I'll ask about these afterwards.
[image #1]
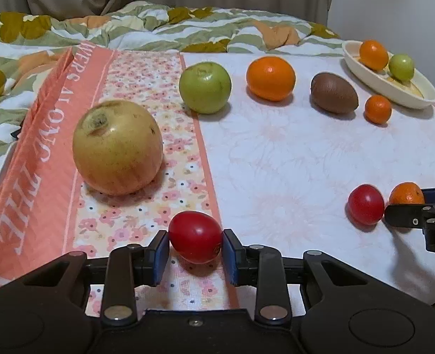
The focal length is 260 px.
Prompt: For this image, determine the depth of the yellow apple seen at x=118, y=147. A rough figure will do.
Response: 6 in

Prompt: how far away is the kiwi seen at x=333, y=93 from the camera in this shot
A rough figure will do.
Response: 11 in

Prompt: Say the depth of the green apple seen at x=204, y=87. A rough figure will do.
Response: 9 in

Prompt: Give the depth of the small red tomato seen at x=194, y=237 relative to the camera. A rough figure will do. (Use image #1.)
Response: 5 in

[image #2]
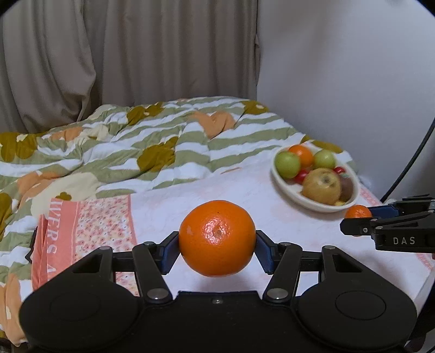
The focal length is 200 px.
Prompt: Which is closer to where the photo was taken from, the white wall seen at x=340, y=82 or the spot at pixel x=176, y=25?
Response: the white wall seen at x=340, y=82

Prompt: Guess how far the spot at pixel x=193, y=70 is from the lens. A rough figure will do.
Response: 48 in

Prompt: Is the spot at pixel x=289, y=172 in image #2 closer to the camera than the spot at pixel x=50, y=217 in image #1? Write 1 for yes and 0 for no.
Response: 0

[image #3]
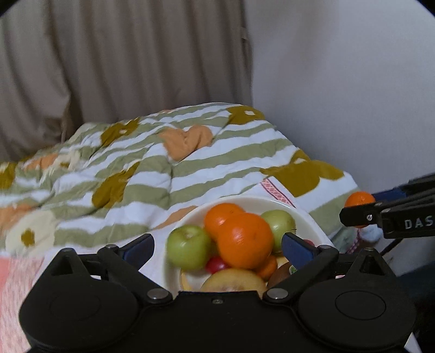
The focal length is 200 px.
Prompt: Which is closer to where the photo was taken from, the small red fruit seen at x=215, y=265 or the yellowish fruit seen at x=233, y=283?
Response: the yellowish fruit

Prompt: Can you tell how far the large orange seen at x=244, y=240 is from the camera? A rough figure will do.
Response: 7 in

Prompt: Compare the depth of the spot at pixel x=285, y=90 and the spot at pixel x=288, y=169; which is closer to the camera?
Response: the spot at pixel x=288, y=169

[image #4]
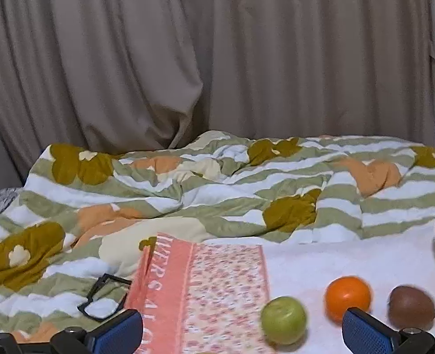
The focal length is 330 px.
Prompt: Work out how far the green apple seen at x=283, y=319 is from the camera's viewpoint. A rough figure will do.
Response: 13 in

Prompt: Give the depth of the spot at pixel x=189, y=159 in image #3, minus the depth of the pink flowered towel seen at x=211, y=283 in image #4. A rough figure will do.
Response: 12 in

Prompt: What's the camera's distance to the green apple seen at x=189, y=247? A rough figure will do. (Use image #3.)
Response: 8 in

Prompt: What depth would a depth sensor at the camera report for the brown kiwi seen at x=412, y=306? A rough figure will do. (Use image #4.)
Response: 12 in

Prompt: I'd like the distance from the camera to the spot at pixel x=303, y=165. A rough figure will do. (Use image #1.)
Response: 9 in

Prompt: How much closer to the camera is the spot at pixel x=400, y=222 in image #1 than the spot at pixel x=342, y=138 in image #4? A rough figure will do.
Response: 48 in

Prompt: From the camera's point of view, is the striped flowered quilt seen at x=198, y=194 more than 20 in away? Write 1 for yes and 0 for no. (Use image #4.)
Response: 1

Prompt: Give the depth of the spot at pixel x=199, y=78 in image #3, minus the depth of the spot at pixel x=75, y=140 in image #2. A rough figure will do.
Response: 16 in

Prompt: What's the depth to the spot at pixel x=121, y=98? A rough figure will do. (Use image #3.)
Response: 42 in

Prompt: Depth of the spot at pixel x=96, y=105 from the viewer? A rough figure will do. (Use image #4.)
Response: 55 in

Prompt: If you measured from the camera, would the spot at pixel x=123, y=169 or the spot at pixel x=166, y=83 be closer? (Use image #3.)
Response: the spot at pixel x=123, y=169

